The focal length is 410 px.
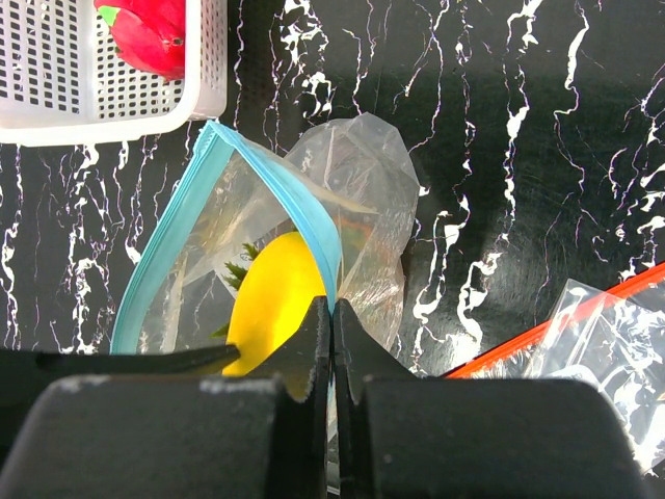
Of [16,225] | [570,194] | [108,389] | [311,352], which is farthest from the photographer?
[16,225]

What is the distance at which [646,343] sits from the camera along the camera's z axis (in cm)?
32.8

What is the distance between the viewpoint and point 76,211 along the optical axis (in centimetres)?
51.1

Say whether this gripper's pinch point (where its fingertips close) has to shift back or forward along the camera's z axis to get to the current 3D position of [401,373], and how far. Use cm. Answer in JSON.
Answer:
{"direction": "back", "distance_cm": 6.8}

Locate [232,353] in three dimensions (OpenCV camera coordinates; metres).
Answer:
(-0.046, 0.044, 0.180)

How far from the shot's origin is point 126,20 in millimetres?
345

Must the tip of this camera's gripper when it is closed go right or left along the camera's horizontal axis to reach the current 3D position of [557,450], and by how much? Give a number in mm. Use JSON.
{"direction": "right", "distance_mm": 19}

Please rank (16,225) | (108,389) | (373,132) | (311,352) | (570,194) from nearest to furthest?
(108,389)
(311,352)
(570,194)
(373,132)
(16,225)

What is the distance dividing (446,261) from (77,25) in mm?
494

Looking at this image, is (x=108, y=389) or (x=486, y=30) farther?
(x=486, y=30)

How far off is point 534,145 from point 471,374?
0.21 metres

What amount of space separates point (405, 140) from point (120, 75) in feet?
1.13

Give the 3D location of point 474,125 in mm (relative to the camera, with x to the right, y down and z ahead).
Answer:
(122, -114, 359)

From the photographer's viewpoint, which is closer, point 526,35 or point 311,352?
point 311,352

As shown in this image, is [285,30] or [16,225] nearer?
[285,30]

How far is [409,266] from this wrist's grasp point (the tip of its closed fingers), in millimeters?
246

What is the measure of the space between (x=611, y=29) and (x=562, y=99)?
0.06 metres

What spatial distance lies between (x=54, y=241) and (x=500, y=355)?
55.0 cm

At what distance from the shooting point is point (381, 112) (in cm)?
38.4

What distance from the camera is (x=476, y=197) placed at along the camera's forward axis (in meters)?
0.36

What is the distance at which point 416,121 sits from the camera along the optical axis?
1.229ft

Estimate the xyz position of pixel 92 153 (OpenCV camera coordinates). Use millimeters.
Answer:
(-300, -124, 497)

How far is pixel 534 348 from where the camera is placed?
35.5cm

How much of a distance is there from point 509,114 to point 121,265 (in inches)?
17.99

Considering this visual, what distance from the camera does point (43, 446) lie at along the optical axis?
0.03 metres

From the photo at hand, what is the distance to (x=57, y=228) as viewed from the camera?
1.716ft

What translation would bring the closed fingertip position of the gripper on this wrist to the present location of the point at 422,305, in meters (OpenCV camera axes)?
(0.082, 0.029, 0.234)
